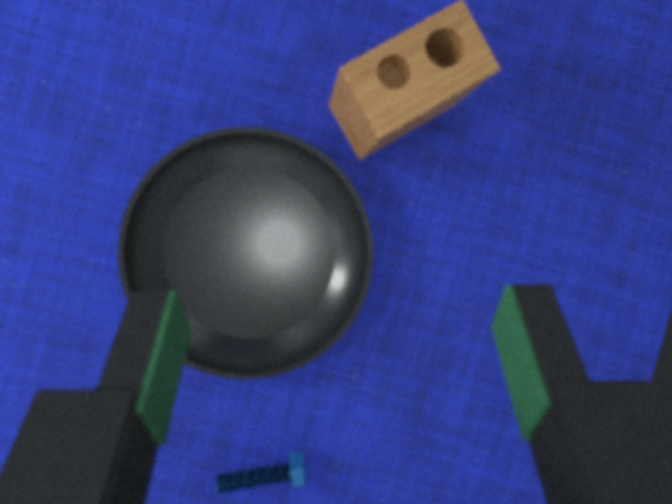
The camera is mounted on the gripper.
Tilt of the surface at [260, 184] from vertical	90 degrees
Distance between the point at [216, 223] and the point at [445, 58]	16.4 centimeters
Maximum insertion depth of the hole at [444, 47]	3.6 centimeters
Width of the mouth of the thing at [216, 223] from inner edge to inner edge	14.1 centimeters
